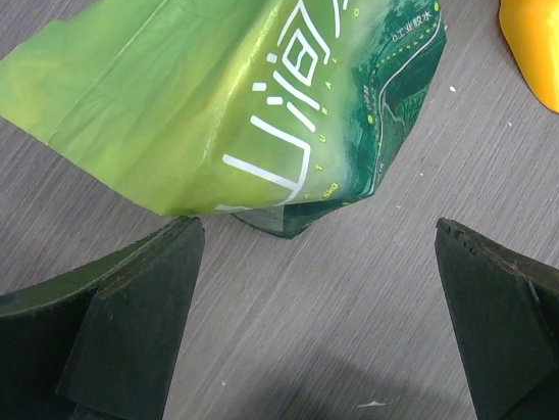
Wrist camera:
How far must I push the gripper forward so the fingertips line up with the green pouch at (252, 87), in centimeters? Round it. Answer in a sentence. For the fingertips to be even with the green pouch at (252, 87), the arm must advance 4 centimeters.
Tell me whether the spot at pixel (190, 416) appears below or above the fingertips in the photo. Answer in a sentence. The spot at pixel (190, 416) appears below the fingertips in the photo.
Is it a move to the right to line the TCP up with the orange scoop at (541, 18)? yep
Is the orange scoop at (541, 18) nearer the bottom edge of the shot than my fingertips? Nope.
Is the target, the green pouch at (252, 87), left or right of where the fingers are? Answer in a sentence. Aligning the TCP with the green pouch at (252, 87) requires a shift to the left.
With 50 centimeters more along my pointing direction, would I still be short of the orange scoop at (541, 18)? nope
